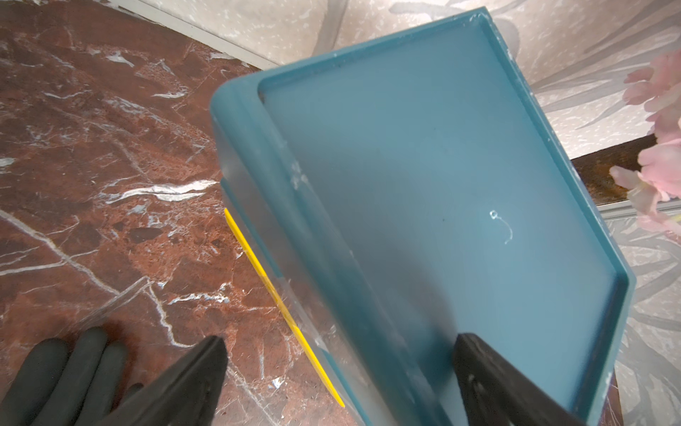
In the wrist camera view, aligning the jaws with the black glove seen at (62, 389) takes a move of 21.7 centimeters to the left and 11.3 centimeters down.
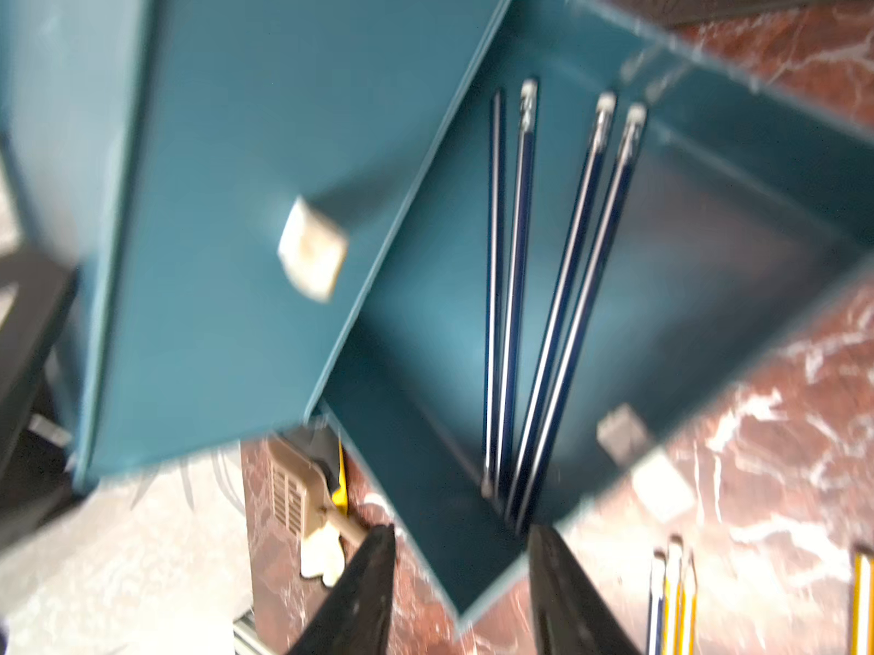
In the wrist camera view, aligning the jaws with the yellow pencil seen at (863, 563) takes a move of 18.9 centimeters to the right and 8.1 centimeters down.
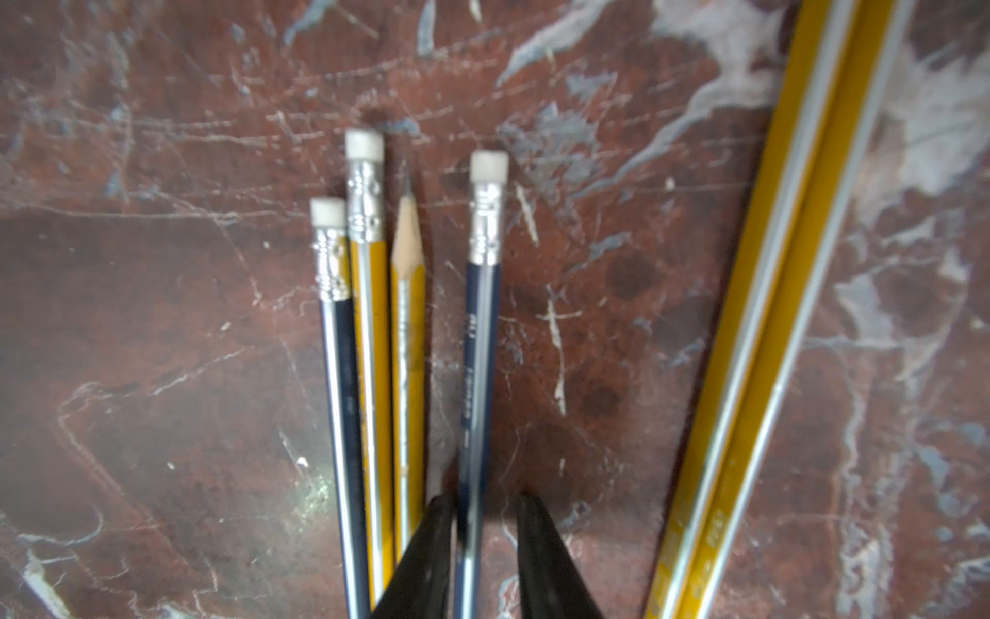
In the wrist camera view, aligning the jaws with the yellow pencil seen at (407, 248) takes a move of 1.6 centimeters to the left and 6.7 centimeters up.
